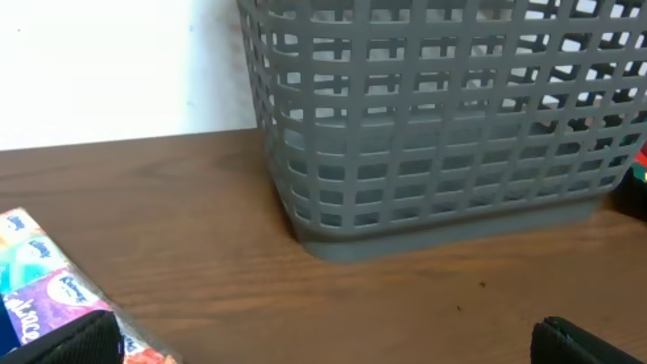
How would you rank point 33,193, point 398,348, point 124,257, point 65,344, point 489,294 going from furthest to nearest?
point 33,193, point 124,257, point 489,294, point 398,348, point 65,344

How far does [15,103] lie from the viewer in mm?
530

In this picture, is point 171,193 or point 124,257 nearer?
point 124,257

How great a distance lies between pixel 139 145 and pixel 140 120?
0.039 m

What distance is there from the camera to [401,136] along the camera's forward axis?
0.300 metres

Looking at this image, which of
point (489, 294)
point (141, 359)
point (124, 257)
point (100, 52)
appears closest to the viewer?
point (141, 359)

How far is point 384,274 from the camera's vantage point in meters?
0.364

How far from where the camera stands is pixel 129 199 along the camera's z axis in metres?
0.455

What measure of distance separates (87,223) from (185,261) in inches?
4.78

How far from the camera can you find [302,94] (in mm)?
277

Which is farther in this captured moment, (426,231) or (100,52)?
(100,52)

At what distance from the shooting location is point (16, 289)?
25.7cm

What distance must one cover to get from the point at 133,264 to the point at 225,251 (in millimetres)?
78

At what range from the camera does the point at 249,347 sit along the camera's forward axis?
29.6cm

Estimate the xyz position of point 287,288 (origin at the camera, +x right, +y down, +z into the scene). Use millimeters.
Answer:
(-29, 86, 347)

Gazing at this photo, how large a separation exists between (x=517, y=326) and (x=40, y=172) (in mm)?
526

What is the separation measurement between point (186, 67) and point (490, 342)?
0.479m

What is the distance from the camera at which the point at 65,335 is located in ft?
0.256

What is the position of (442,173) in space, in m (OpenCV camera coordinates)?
(0.092, -0.007, 0.331)

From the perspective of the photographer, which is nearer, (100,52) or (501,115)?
(501,115)

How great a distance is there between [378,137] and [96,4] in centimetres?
40.6

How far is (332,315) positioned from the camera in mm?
323

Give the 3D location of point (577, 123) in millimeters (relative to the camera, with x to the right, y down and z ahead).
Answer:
(215, -49, 357)
